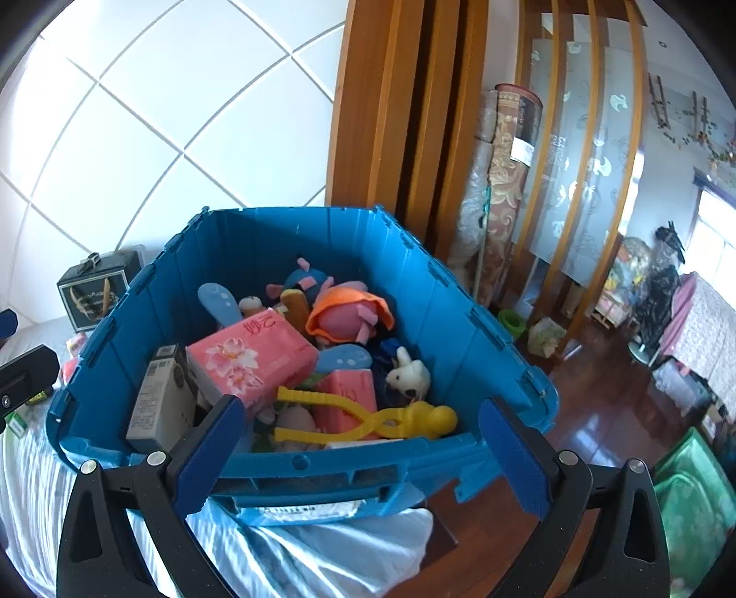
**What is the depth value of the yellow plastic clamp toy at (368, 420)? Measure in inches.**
10.7 inches

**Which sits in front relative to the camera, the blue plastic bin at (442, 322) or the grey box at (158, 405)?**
the grey box

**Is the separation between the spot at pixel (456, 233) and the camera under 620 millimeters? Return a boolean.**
false

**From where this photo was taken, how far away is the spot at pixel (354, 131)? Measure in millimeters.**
680 millimeters

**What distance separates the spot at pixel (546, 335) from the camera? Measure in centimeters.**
112.4 centimeters

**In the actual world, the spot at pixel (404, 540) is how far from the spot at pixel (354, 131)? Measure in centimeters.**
92.1 centimeters

